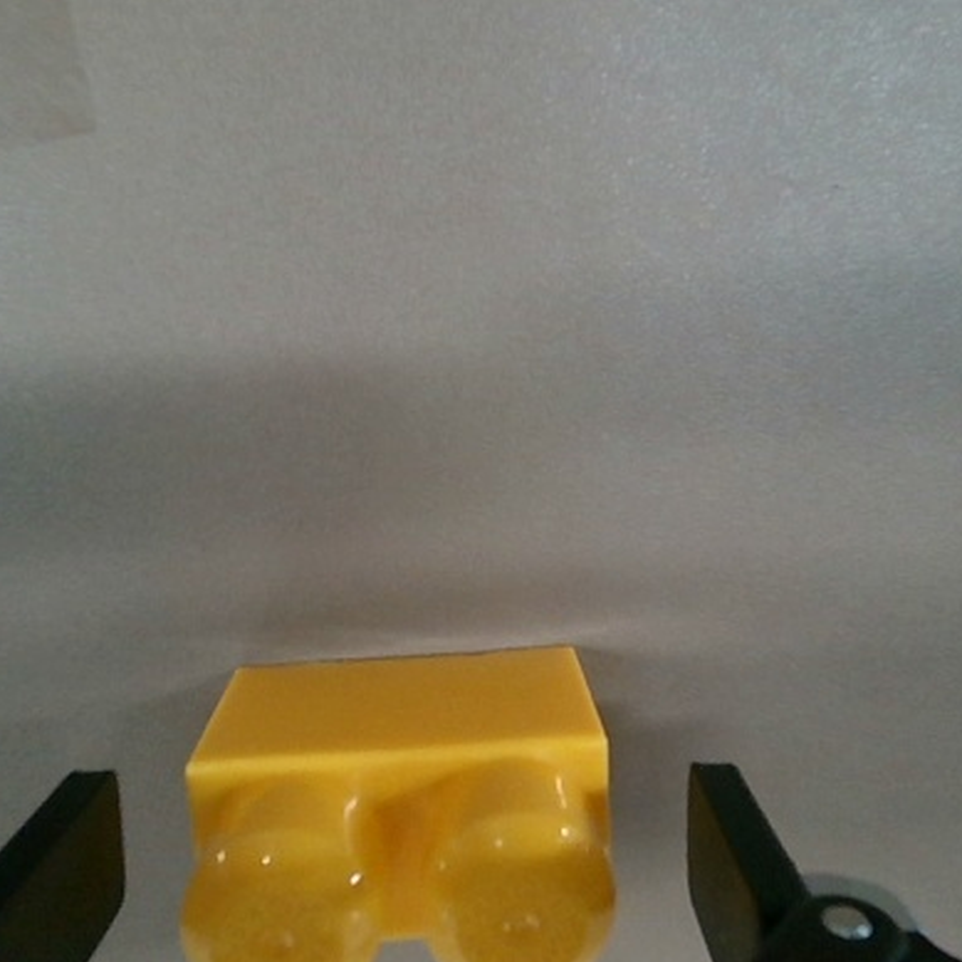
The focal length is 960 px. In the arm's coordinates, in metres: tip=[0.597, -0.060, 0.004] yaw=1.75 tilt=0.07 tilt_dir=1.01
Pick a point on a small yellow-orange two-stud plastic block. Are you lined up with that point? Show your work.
Small yellow-orange two-stud plastic block: at (404, 797)
Where the gripper would land: (410, 786)
Gap right in the picture ≈ 0.000 m
Gap up in the picture ≈ 0.010 m
Picture right, in the arm's axes = (cos(yaw), sin(yaw)) = (cos(1.75), sin(1.75)) = (-0.178, 0.984)
Picture up, in the arm's axes = (-sin(yaw), cos(yaw)) = (-0.984, -0.178)
Move = gap right × picture right + gap up × picture up = 0.000 × (-0.178, 0.984) + 0.010 × (-0.984, -0.178) = (-0.010, -0.002) m
New position = tip + move = (0.597, -0.060) + (-0.010, -0.002) = (0.587, -0.062) m
Length of the move = √((-0.010)² + (-0.002)²) = 0.010 m
Lined up (within 0.02 m)? 0.010 < 0.02, so yes
